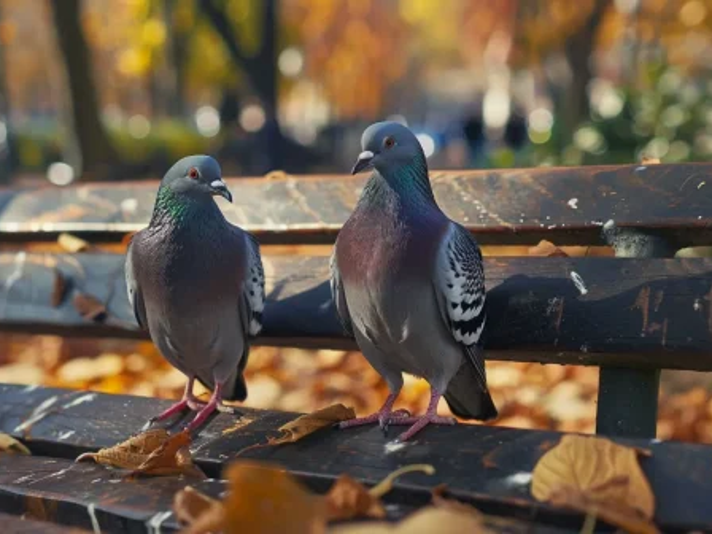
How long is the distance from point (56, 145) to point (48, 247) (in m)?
18.6

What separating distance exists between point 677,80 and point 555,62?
79.7ft

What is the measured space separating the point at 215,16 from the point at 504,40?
46.0 ft

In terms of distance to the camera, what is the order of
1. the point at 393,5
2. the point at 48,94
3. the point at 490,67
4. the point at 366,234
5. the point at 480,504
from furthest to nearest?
the point at 48,94 → the point at 393,5 → the point at 490,67 → the point at 366,234 → the point at 480,504

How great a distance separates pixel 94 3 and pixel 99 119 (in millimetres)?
24418

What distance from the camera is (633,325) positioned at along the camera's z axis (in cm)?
209

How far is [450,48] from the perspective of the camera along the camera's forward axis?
5415cm

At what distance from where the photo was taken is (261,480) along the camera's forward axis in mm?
1368

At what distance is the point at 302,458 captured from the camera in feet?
6.59

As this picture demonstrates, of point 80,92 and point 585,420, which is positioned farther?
point 80,92

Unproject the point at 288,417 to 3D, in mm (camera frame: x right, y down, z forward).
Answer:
(-161, 358, 2282)

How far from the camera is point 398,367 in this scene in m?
2.35

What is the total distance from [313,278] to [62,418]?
2.45 ft

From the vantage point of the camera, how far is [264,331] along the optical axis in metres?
2.64

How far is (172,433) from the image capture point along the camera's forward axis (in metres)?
2.30

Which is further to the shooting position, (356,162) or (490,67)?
(490,67)

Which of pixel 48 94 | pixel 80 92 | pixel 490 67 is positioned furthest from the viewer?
pixel 48 94

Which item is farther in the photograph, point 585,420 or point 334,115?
point 334,115

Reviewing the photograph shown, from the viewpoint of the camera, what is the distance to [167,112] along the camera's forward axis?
3007cm

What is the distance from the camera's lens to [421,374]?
7.54ft

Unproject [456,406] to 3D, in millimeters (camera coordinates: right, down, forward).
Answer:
(271, 374, 2565)

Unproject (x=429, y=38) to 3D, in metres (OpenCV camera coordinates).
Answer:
(4.09, -12.62, 52.86)

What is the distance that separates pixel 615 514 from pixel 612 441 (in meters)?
0.24
